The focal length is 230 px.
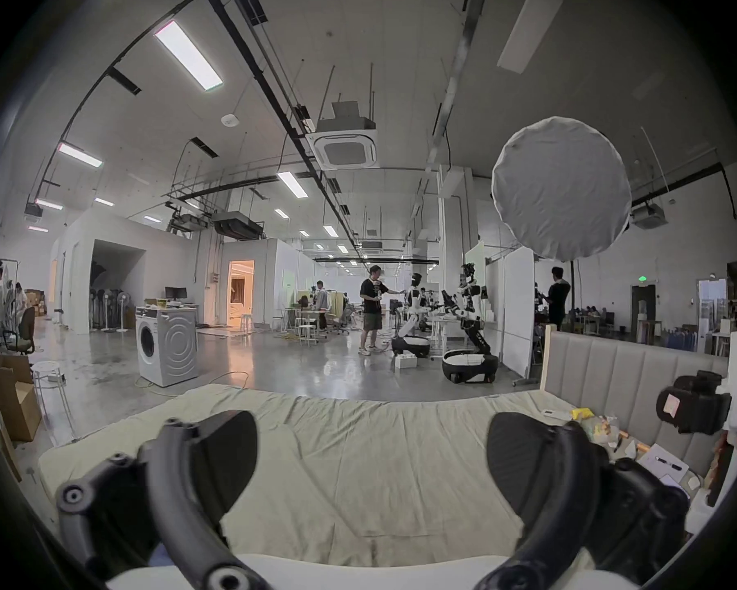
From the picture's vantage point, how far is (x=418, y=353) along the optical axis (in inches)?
157.50

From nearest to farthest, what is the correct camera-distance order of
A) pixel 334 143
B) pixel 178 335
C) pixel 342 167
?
pixel 178 335
pixel 334 143
pixel 342 167

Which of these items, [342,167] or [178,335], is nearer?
[178,335]

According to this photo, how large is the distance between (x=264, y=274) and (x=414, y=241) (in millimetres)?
5099

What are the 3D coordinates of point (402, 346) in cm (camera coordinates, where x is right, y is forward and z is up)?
(61.0, 403.7, -90.8)

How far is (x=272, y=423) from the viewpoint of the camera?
0.787m

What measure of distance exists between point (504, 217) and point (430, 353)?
3.442 meters

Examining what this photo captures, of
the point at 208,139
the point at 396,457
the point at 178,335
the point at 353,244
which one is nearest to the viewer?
the point at 396,457

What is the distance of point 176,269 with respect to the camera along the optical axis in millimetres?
5685

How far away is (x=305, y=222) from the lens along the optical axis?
8.234 metres

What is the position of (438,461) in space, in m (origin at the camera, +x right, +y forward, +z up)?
(0.214, 0.580, -0.516)

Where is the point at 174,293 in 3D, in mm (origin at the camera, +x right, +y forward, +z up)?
(-5812, 5406, 107)

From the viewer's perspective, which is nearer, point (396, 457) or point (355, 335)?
point (396, 457)

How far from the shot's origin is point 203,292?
6.157 metres

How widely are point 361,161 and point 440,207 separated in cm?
363.3

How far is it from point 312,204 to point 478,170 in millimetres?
5505

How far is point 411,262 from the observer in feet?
25.042

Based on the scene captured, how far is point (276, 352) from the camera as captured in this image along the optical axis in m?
4.239

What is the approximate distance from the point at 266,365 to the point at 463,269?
10.644ft

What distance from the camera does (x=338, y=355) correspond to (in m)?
4.347

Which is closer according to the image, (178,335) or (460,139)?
(178,335)

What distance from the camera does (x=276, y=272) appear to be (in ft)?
22.932

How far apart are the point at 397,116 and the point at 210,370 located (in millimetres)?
6144
